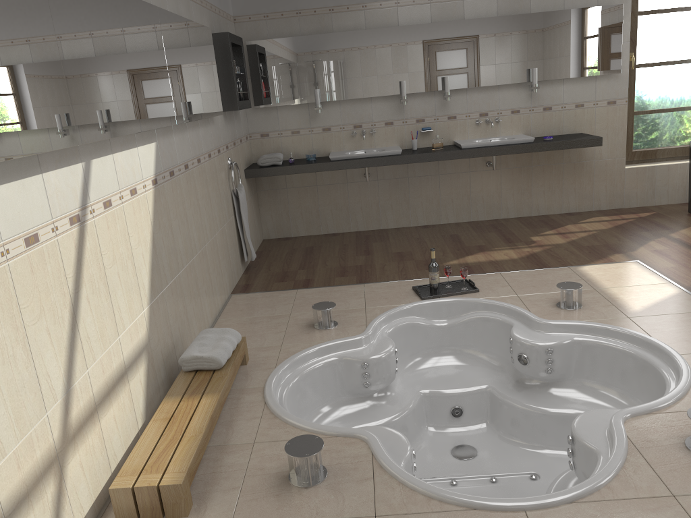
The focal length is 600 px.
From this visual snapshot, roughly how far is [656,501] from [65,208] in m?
2.26

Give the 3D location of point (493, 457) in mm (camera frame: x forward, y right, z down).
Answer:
(3330, 824, 1106)

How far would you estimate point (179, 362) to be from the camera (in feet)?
9.60

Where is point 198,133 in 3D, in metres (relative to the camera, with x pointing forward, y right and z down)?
(3.99, -0.98, -0.83)

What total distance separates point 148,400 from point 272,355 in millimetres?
811

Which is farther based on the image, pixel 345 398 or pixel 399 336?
pixel 399 336

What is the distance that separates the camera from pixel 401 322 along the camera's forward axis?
380 centimetres

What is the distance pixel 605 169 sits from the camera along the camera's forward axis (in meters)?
5.87

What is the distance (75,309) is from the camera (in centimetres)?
214

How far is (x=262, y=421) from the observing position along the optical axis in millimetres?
2695

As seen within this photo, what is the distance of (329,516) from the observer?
2.06 meters

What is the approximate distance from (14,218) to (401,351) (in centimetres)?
252

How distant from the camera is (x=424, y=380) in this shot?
3746 mm

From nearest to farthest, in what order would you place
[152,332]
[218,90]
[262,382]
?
[152,332]
[262,382]
[218,90]

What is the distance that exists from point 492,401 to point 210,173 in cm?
242

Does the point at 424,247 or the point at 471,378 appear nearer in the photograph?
the point at 471,378

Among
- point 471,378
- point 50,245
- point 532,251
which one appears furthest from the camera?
point 532,251

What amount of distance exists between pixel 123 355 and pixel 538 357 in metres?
2.18

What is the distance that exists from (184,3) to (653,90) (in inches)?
177

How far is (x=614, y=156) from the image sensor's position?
5.83 meters

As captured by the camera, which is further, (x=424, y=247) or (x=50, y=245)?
(x=424, y=247)

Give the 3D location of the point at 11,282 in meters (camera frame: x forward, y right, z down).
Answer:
(1.77, -0.99, 0.07)

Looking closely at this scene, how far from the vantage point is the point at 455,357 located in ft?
12.9
